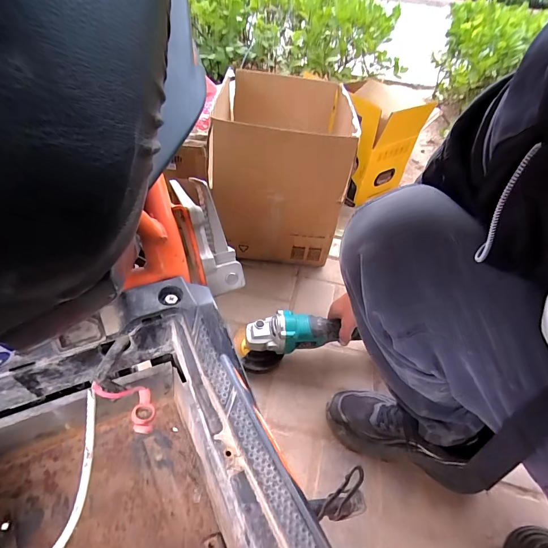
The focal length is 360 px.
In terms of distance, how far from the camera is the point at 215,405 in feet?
0.933

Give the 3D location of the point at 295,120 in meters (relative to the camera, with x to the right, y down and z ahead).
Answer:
(0.067, -0.485, 1.137)

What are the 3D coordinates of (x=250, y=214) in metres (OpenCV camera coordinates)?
(-0.055, -0.138, 0.841)

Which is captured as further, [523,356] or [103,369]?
[523,356]

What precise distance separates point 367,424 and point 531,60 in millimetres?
517

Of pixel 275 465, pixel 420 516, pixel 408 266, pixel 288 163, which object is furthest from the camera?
pixel 288 163

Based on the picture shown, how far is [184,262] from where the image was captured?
0.323 metres

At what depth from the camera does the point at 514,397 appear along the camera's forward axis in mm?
352

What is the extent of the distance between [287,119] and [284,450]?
3.101 ft

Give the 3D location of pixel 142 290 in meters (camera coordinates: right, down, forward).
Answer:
(-0.108, 0.013, 0.295)

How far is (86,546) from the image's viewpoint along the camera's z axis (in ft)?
1.051

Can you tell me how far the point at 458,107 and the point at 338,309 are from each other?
1911mm

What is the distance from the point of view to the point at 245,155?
0.728m

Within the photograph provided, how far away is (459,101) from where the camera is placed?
199.2cm

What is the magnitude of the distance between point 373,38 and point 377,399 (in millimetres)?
1347

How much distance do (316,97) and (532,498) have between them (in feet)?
3.560

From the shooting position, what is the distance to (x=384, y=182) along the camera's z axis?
4.108 feet

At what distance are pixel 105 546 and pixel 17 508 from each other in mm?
88

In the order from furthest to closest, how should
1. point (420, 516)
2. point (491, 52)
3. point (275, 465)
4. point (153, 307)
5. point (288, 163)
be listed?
1. point (491, 52)
2. point (288, 163)
3. point (420, 516)
4. point (153, 307)
5. point (275, 465)

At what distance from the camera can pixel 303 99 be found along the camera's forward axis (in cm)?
108.7

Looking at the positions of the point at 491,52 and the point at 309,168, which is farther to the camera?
the point at 491,52

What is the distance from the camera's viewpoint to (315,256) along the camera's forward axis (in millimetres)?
916

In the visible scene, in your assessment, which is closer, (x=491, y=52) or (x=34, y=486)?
(x=34, y=486)
